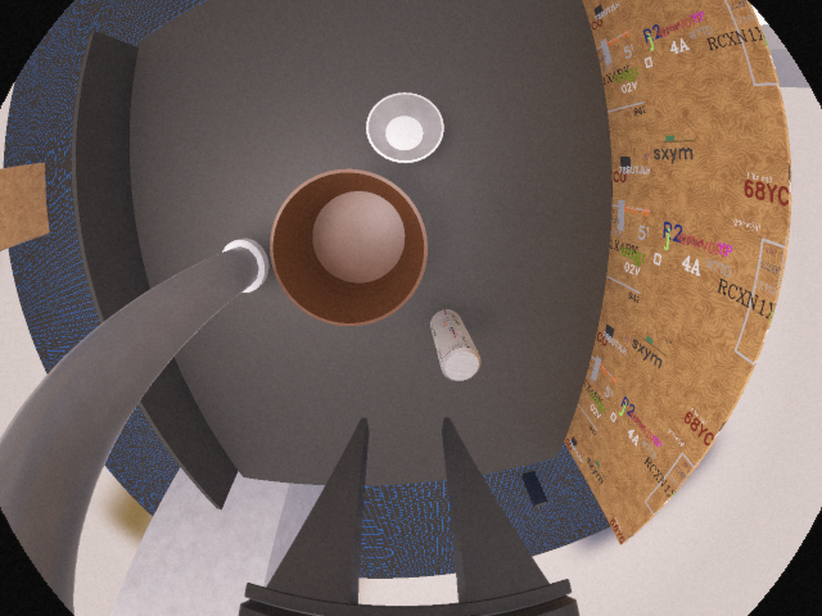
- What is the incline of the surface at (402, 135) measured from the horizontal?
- 0 deg
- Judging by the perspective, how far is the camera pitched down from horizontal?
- 68 deg
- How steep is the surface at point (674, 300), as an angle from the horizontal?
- 90 deg
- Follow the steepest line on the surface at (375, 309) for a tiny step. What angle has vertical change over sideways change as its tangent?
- 81 deg
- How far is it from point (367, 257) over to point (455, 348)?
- 0.193 metres
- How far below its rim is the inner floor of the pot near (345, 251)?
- 0.111 metres
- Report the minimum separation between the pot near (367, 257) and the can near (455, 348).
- 0.081 metres
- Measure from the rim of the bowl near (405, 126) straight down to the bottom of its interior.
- 0.038 metres
